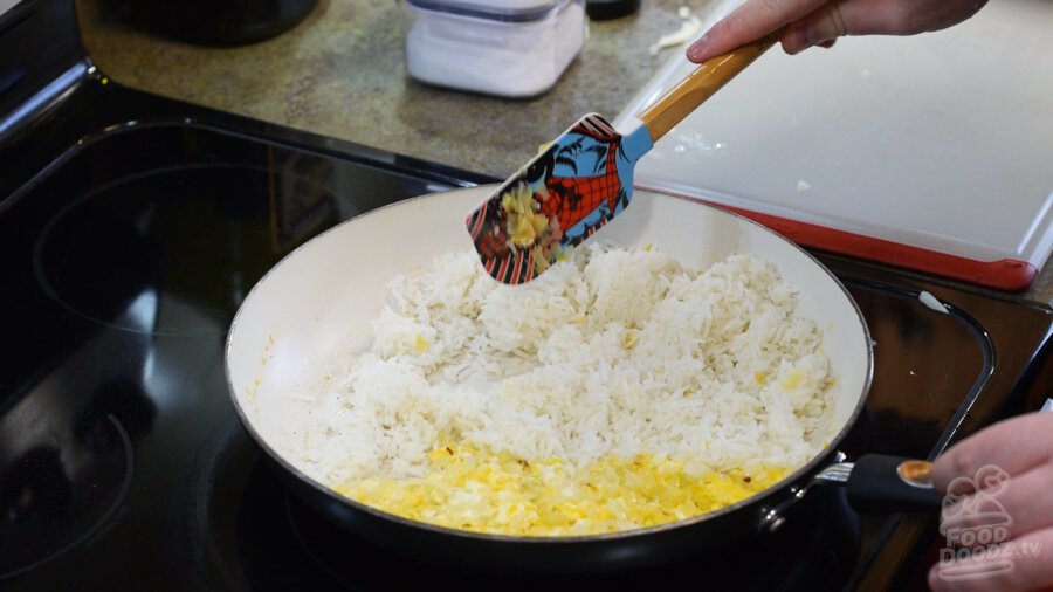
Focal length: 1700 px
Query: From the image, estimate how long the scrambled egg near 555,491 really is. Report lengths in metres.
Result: 0.191 m.
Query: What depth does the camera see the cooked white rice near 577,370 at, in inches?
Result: 31.9 in.
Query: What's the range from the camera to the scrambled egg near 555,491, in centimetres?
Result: 73.6 cm.
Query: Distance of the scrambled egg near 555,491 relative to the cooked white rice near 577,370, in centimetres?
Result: 9.0 cm.
